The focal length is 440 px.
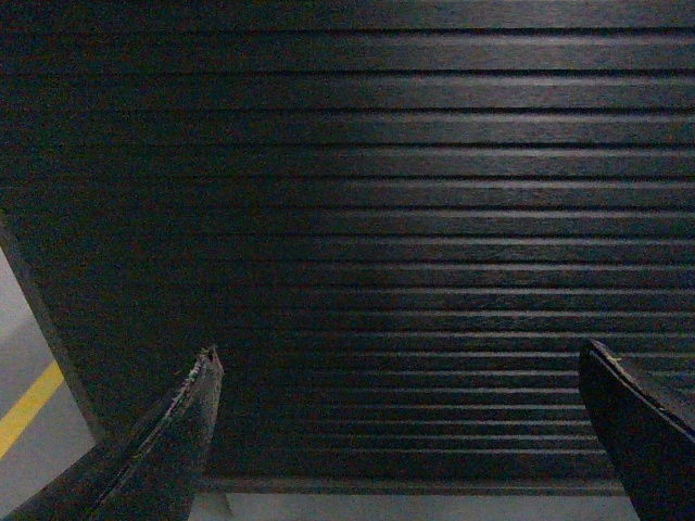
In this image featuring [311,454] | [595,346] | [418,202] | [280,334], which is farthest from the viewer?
[311,454]

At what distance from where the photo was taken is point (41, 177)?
0.31 metres

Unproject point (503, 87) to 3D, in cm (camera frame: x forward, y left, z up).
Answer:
(27.6, -9.2, 11.6)

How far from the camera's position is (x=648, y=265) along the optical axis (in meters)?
0.34

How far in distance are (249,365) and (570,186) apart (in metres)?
0.30

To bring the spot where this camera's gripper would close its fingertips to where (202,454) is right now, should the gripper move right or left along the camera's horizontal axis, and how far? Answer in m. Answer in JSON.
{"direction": "left", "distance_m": 0.041}

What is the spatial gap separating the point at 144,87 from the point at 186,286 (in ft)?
0.49

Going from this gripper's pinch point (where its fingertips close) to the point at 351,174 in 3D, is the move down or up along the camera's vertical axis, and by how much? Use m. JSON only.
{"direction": "up", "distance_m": 0.089}

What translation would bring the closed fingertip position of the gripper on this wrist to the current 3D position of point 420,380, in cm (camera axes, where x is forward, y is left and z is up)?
(30.1, -4.9, -8.0)

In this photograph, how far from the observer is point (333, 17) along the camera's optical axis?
25.4 centimetres

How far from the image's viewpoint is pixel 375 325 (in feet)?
1.21

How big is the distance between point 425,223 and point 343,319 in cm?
10.7

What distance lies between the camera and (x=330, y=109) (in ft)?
0.92

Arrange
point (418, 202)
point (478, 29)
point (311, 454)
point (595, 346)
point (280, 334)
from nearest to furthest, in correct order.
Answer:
point (595, 346)
point (478, 29)
point (418, 202)
point (280, 334)
point (311, 454)

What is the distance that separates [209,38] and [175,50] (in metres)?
0.02

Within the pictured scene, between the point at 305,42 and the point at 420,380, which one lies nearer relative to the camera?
the point at 305,42

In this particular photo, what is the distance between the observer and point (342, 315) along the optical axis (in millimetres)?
364

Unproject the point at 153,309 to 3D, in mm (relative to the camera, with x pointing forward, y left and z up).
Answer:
(363, 170, -34)

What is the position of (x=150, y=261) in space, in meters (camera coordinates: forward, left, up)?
(0.339, 0.161, 0.006)

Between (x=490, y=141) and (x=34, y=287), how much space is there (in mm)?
369

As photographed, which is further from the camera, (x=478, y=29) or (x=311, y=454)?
(x=311, y=454)

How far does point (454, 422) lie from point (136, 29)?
1.345ft

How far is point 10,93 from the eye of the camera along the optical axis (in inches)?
10.90

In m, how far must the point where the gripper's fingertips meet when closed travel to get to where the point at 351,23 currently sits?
0.23

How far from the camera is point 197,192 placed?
1.021ft

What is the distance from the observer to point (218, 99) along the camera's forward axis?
0.28 metres

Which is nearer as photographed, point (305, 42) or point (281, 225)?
point (305, 42)
